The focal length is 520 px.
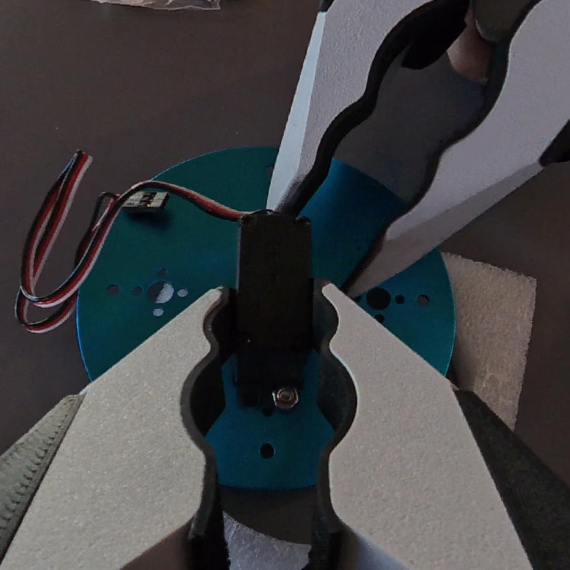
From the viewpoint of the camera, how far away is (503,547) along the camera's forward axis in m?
0.065

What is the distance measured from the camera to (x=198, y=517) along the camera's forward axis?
69 mm

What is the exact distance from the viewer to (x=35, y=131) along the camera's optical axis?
0.215 m

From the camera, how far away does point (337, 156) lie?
0.216 metres

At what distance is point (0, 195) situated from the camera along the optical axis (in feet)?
0.653

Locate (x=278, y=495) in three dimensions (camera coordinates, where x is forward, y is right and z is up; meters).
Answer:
(0.151, -0.002, -0.064)

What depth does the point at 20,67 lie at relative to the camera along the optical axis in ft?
0.759

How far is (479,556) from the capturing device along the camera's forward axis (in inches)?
2.52

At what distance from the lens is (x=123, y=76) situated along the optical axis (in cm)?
23.1

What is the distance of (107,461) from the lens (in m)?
0.078

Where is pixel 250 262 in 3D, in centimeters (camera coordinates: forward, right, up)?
(13.8, -0.9, 0.5)

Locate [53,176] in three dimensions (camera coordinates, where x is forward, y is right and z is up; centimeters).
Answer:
(20.5, -9.0, 4.0)
